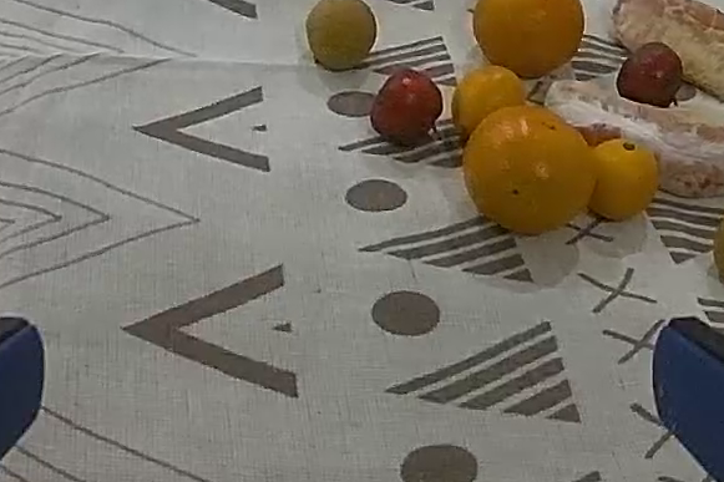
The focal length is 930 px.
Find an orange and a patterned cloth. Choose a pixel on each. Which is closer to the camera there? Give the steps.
Orange: pixel (531, 176), depth ≈ 26.1 cm
Patterned cloth: pixel (46, 91), depth ≈ 30.5 cm
Compare the depths: 26.1 < 30.5
Answer: orange
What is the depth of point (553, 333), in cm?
24.4
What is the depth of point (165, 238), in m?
0.259
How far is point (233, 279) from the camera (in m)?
0.250
